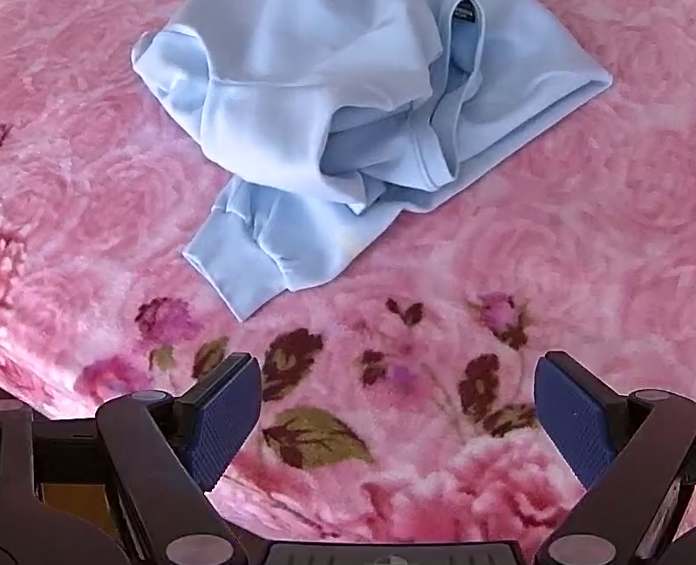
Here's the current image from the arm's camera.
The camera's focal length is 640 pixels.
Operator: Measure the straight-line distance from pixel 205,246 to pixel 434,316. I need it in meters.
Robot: That's roughly 0.204 m.
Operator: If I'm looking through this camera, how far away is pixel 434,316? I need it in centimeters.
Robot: The camera is 50.0 cm from pixel 434,316.
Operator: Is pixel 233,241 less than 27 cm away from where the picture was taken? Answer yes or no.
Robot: no
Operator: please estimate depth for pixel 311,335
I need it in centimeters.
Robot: That's 51.1 cm.
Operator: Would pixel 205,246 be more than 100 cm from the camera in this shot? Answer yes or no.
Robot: no
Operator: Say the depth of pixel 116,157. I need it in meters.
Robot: Approximately 0.645 m.
